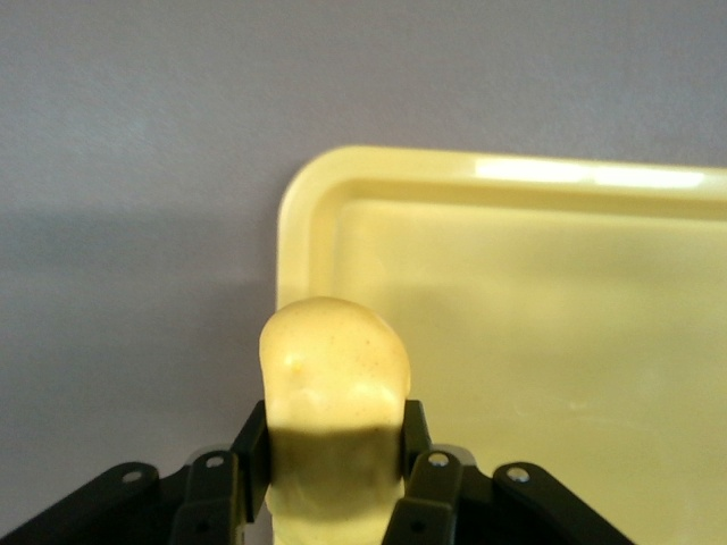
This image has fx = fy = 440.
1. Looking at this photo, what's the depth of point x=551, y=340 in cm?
24.6 cm
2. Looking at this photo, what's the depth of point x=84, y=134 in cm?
22.5 cm
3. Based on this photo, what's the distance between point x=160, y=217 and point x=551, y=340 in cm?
22.4 cm
